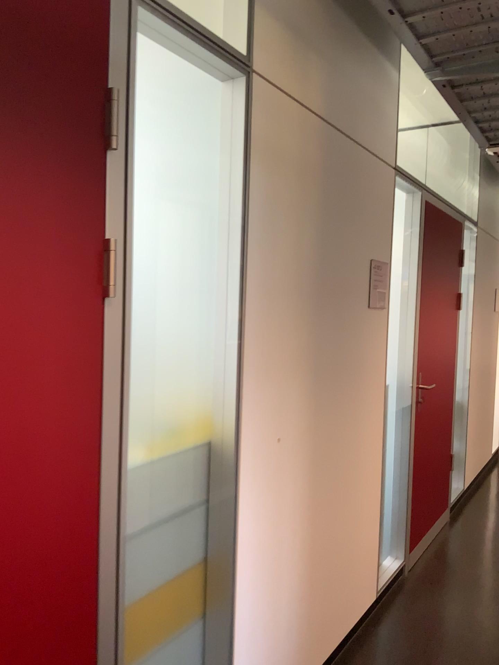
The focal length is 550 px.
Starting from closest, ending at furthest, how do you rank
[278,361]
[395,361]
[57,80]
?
[57,80], [278,361], [395,361]

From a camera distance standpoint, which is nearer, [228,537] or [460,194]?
[228,537]

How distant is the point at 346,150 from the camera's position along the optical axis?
217cm

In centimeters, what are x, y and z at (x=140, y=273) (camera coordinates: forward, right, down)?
(135, -27, -14)

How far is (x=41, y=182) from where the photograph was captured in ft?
3.31

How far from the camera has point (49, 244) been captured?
1.03 metres

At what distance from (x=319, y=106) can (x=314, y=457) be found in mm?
1266

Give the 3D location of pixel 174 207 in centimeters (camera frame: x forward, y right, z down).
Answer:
(147, -20, -33)

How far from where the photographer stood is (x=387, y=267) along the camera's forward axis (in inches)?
105

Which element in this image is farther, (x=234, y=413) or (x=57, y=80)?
(x=234, y=413)

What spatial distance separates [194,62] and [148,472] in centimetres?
108

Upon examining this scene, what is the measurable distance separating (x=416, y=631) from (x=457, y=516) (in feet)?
5.03

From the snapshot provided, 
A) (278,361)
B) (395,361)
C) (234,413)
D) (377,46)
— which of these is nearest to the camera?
(234,413)

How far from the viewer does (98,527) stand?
1173 mm

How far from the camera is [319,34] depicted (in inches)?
75.8

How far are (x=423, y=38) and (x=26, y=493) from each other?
167 cm

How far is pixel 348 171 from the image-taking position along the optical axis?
7.23 ft

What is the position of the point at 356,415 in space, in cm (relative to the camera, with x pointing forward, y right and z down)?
(241, 46, 37)

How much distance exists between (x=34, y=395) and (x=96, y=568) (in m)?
0.42

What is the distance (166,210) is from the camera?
143 cm

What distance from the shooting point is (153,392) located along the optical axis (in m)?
1.45

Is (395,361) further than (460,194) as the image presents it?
No

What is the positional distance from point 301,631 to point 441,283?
7.93ft
